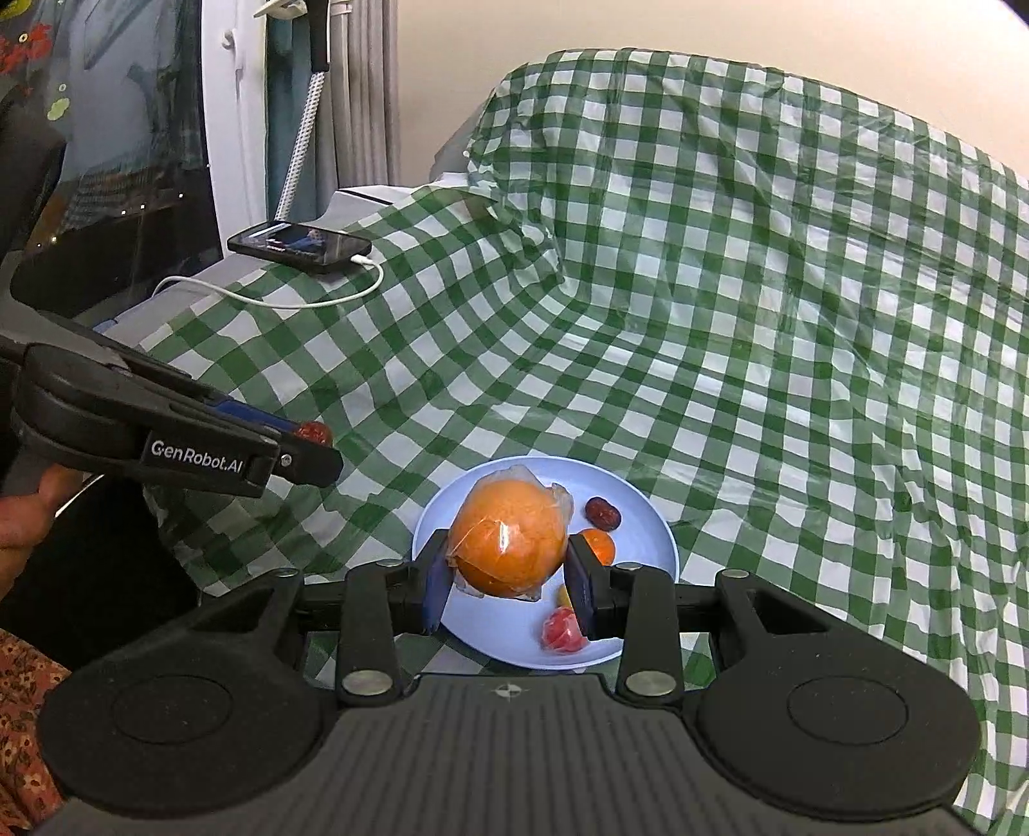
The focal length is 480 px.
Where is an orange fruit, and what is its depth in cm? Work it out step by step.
Pixel: (509, 535)
Endpoints: (482, 592), (536, 484)
Apparent size = √((536 − 482)² + (592 − 484)²) = 121 px
Actual size ≈ 3.5 cm
Depth = focal length × actual size / apparent size = 480 × 3.5 / 121 = 13.9 cm
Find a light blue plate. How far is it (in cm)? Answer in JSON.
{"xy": [501, 628], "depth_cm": 31.5}
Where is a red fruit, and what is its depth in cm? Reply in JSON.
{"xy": [563, 636], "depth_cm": 29.0}
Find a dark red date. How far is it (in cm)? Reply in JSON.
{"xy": [602, 515], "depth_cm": 38.6}
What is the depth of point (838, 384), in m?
0.525
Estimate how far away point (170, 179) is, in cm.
117.2
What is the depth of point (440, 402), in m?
0.500
